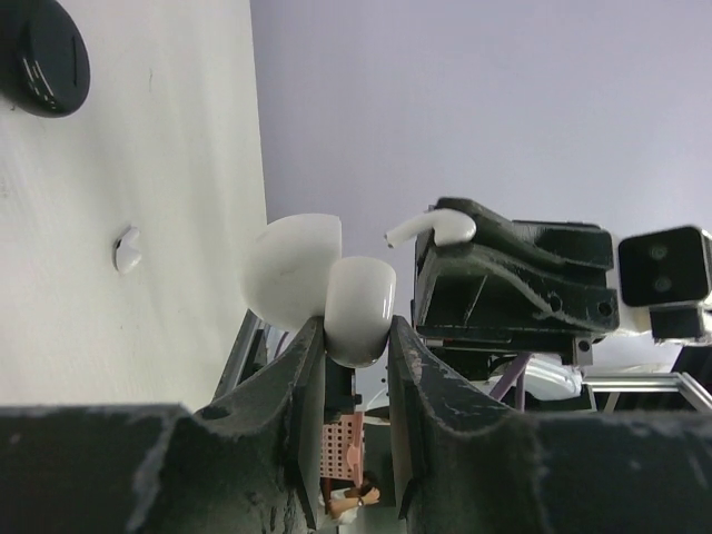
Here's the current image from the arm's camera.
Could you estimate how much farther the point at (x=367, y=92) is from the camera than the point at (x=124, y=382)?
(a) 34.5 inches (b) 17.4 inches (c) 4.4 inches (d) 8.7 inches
(b) 17.4 inches
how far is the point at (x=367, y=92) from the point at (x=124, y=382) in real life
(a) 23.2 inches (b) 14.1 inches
(a) 23.2 inches
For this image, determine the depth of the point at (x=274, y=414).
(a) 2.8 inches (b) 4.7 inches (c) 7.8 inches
(a) 2.8 inches
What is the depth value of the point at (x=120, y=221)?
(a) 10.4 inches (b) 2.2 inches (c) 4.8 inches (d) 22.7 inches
(a) 10.4 inches
